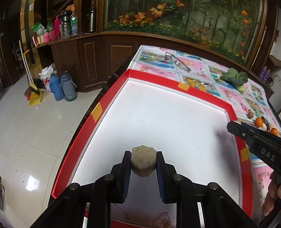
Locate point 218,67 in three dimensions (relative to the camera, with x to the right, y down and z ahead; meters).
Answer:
(0.343, -0.217, 0.427)

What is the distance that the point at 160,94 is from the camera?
9.22 inches

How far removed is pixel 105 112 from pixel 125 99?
0.155 ft

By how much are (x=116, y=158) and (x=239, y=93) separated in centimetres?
48.2

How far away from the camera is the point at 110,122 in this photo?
0.171 meters

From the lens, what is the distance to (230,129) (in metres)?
0.141

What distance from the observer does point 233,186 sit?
0.116 meters

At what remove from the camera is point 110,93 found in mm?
184

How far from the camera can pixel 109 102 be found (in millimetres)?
188

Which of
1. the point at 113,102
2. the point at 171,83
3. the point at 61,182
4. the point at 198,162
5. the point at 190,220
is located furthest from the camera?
the point at 171,83

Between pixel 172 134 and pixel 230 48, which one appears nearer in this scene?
pixel 172 134

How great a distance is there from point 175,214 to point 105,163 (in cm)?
10.3

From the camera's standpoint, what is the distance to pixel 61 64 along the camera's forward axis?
1.077 meters

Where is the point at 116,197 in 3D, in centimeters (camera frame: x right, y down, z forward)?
(-1.5, 5.2, 6.0)

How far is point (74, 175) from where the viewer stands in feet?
0.366

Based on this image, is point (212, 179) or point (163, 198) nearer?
point (163, 198)

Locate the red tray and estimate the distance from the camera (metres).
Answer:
[113, 93], 0.197 metres

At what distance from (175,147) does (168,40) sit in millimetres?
1125
